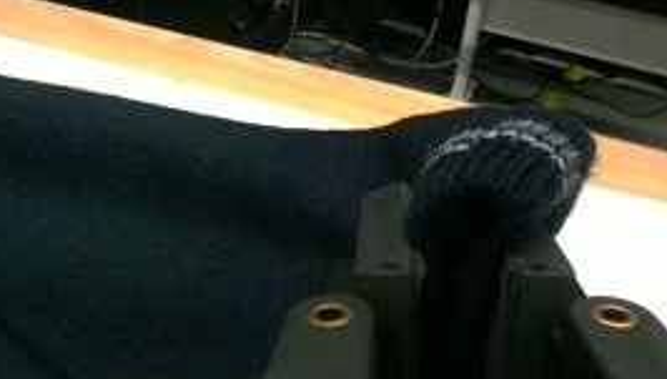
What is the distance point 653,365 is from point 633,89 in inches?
81.43

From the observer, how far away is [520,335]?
0.263 feet

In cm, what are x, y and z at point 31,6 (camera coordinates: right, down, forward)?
(-26.4, -16.1, 52.4)

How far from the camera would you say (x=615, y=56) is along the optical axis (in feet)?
4.748

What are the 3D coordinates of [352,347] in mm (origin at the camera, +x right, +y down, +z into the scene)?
(2, 20, 67)

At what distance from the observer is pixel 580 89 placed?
5.948 ft

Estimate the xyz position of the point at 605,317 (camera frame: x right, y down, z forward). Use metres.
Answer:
(0.038, 0.018, 0.071)

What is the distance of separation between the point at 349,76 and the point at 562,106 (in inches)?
58.50

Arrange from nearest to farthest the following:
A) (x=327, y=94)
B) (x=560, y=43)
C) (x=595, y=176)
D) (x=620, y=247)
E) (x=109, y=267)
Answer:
(x=109, y=267)
(x=620, y=247)
(x=595, y=176)
(x=327, y=94)
(x=560, y=43)

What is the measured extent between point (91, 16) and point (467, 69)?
127.5 centimetres

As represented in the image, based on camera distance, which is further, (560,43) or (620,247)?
(560,43)

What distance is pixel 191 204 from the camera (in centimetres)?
18.8

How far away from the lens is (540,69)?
6.240ft

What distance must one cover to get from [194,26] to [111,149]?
64.58 inches

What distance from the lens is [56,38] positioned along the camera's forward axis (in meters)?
0.471

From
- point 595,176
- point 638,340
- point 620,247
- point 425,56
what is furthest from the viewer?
point 425,56

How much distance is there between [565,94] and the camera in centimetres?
177.8

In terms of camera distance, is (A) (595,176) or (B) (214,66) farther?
(B) (214,66)

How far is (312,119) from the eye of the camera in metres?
0.360

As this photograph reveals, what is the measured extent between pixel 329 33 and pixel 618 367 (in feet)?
6.508

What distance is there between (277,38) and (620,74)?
118.6 centimetres

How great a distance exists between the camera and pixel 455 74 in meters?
1.636

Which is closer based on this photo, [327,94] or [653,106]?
[327,94]
